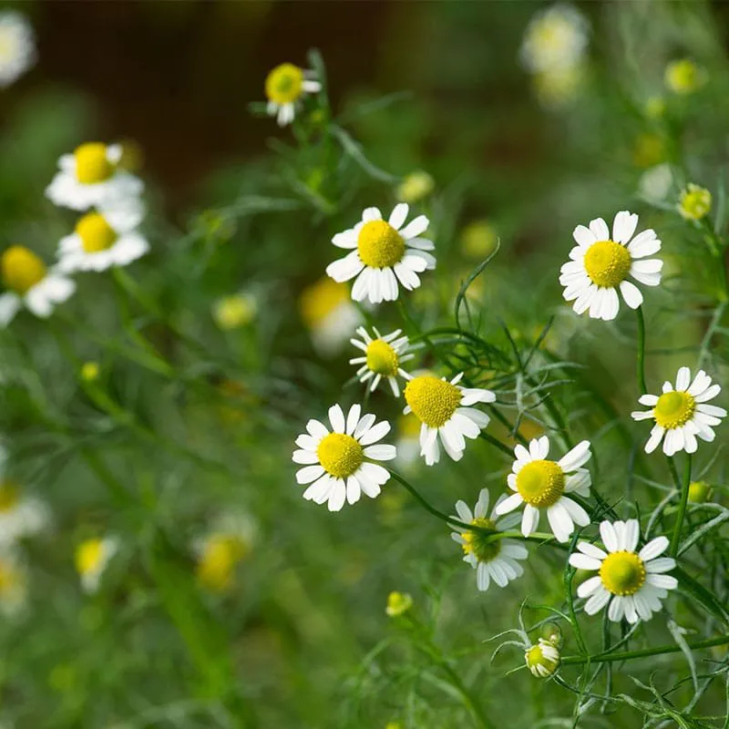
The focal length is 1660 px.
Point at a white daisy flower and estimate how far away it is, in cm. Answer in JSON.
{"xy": [383, 254], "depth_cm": 32.2}
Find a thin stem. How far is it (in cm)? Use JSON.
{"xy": [682, 508], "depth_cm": 28.9}
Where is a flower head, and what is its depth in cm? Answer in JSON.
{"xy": [610, 266], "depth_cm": 30.2}
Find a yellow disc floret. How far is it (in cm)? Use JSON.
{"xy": [432, 399], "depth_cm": 30.0}
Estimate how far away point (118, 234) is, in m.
0.41
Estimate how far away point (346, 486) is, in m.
0.30
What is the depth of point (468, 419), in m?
0.30
